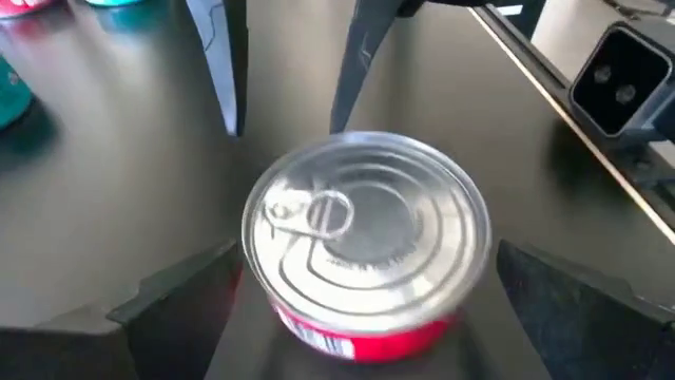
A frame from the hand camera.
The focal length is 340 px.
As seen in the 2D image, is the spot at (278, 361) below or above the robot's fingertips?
Below.
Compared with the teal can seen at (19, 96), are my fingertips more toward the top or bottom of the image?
Bottom.
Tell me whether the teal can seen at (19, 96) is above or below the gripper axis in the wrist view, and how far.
3.9 centimeters up.
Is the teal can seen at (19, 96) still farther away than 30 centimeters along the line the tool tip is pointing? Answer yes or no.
No.
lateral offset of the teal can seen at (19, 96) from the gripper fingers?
22.7 centimeters to the left.
